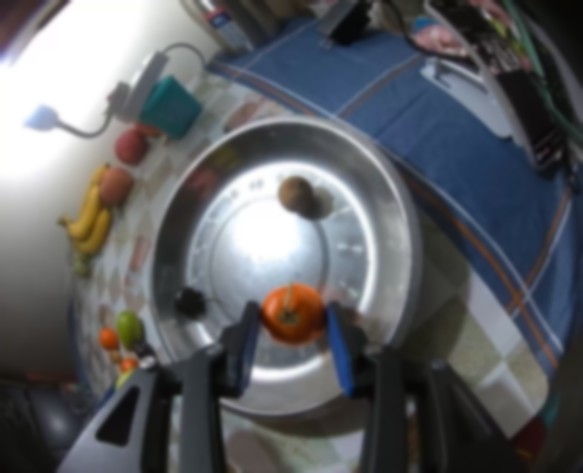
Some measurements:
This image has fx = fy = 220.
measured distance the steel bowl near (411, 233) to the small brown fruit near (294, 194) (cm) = 8.2
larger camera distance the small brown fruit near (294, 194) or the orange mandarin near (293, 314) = small brown fruit
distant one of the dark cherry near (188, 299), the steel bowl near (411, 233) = dark cherry
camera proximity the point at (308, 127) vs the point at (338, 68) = point at (308, 127)
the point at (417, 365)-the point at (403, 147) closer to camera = point at (417, 365)
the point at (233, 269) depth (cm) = 19.0
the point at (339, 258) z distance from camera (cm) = 15.2
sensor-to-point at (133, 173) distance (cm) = 35.6
